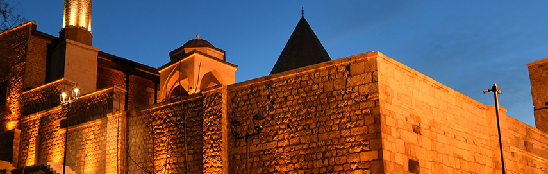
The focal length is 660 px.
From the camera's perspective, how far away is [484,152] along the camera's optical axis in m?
19.9

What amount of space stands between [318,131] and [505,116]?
23.6 feet

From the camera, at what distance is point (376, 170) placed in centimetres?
1578

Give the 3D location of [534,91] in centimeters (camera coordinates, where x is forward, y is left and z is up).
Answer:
(2583, -1005, -18)

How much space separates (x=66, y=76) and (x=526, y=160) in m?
18.5

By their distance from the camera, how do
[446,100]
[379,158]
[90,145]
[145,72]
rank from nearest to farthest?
[379,158] → [446,100] → [90,145] → [145,72]

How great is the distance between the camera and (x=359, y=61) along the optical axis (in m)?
16.9

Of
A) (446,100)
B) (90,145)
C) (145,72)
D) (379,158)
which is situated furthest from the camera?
(145,72)

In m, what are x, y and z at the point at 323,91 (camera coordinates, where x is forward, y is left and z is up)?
(17.30, -1.30, -0.12)

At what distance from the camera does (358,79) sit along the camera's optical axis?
55.1ft

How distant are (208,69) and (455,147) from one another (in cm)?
1319

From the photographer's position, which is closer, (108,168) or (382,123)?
(382,123)

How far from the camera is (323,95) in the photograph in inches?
680

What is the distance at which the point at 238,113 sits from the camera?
1867cm

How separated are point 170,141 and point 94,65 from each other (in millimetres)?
10711

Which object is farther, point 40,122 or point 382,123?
point 40,122

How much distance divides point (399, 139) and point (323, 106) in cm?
210

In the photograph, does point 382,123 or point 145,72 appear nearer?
point 382,123

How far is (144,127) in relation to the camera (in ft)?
69.9

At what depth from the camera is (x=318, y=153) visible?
1685cm

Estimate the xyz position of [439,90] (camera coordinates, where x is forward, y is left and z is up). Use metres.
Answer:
(18.77, -4.65, -0.09)

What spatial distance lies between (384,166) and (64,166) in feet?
28.9

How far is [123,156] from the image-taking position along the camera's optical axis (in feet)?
71.0
